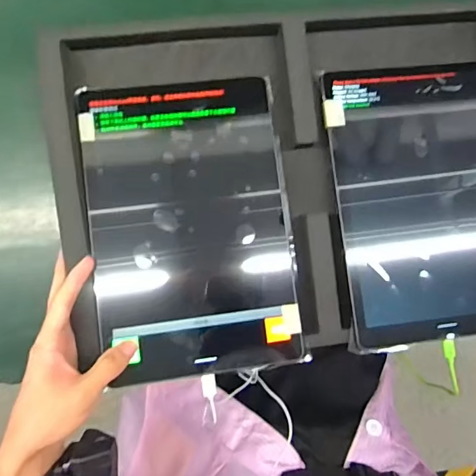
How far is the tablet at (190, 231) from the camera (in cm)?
38.8
